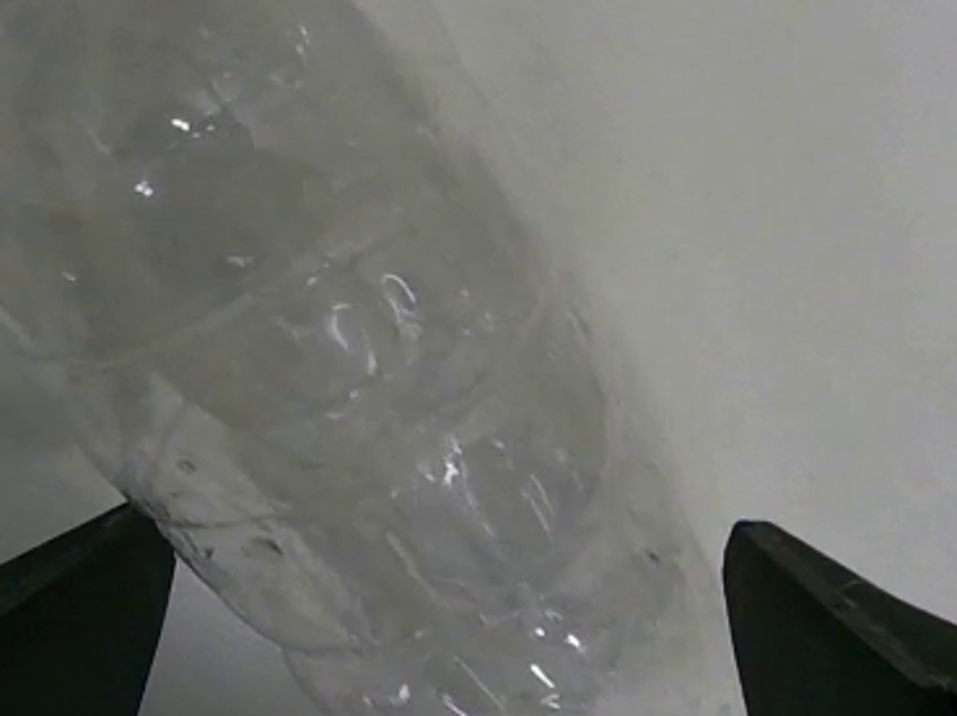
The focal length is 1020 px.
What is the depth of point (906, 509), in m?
0.24
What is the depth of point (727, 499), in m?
0.21
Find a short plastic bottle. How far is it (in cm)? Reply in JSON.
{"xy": [198, 151], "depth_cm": 13.5}
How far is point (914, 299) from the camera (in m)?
0.21
